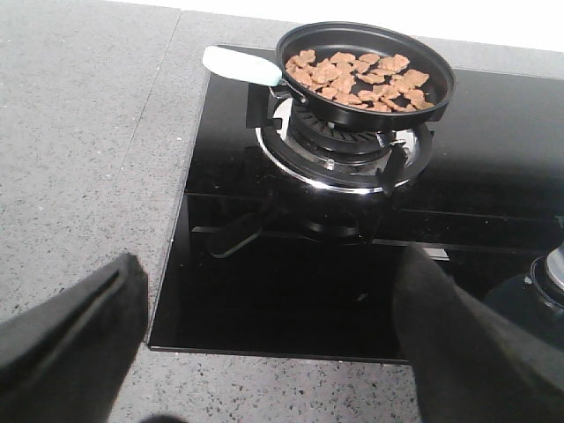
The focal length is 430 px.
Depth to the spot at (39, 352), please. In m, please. around 0.067 m
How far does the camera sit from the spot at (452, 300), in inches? around 3.5 in
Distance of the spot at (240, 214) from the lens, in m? around 0.366 m
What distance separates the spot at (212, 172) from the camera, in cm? around 40.0 cm
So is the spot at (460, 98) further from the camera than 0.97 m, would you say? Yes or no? no
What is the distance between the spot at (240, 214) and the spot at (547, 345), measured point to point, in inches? around 12.0 in
